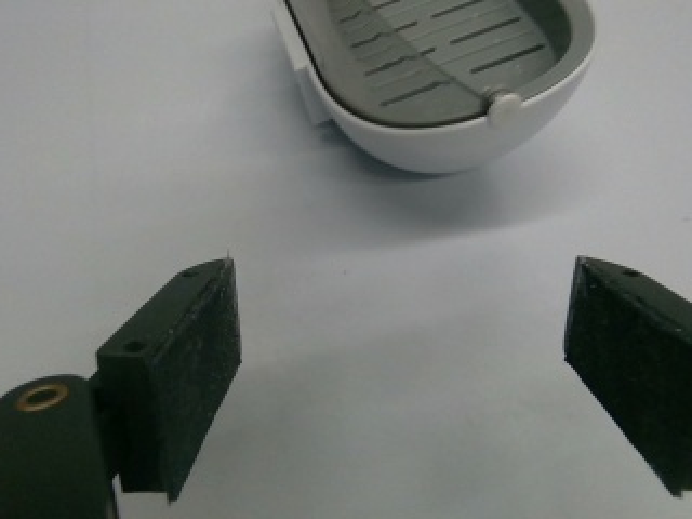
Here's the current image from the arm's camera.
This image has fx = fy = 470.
Query: What's the depth of the surface at 180,42 in this frame? I need it in millimeters.
Result: Roughly 209 mm.
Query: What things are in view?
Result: A white and grey container with a slotted inside, two dark gripper jaws and a pale surface.
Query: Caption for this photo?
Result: Gripper near a slotted container
Query: Can you tell me which is farther away, the surface at 44,390 or the white oval plastic soap dish at 444,91?
Result: The white oval plastic soap dish at 444,91.
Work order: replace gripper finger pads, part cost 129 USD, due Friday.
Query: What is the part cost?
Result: 129 USD
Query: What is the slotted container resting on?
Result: It is resting on a plain, pale surface.
